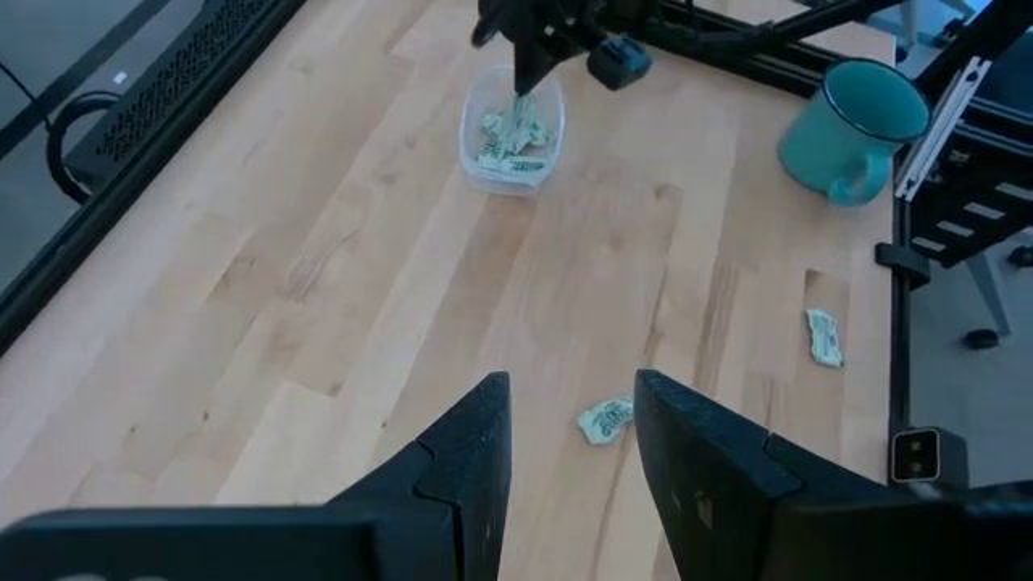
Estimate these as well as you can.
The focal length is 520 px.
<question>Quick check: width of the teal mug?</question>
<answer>93 millimeters</answer>
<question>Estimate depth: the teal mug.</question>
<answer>539 millimeters</answer>
